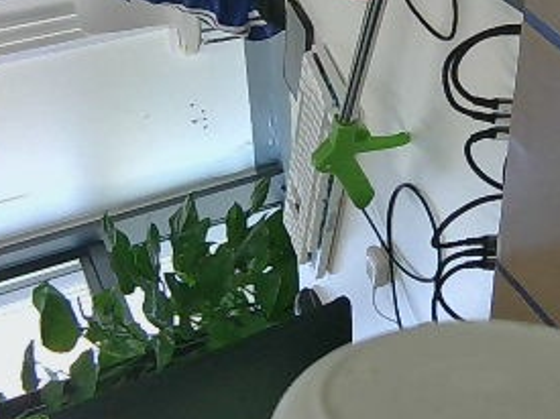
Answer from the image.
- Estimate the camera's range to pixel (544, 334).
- 14 cm
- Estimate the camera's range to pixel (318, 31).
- 125 cm
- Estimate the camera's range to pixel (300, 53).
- 134 cm
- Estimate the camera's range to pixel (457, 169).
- 98 cm
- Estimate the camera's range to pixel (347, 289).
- 146 cm
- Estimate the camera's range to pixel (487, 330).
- 14 cm
